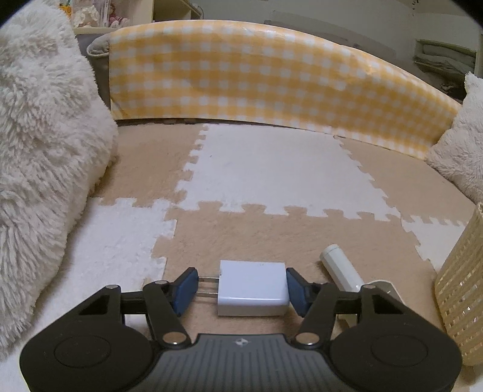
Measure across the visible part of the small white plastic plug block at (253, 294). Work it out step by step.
Actual size ≈ 3.8 cm
Edge pixels: (253, 261), (253, 316)
Size in pixels = 316 − 261 = 55 px
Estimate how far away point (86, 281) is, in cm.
14.9
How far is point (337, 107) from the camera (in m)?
0.411
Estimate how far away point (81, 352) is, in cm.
4.4
